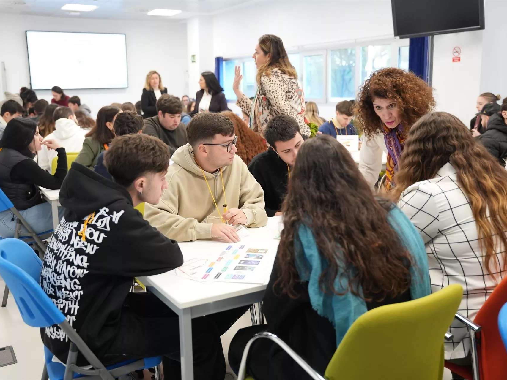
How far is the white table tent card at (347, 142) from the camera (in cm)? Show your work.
Endpoints: (336, 138), (358, 138)
Actual span ≈ 21.4 cm
Span in the image = 358 - 336 = 22 px
Focal length ≈ 480 px
Distance from the camera = focal length * actual span / span in the image = 480 * 21.4 / 22 = 466.9 cm
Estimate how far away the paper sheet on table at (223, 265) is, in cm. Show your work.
Endpoints: (175, 270), (269, 272)
Actual span ≈ 34.6 cm
Span in the image = sqrt((269 - 175)^2 + (272 - 270)^2) = 94 px
Distance from the camera = focal length * actual span / span in the image = 480 * 34.6 / 94 = 176.7 cm
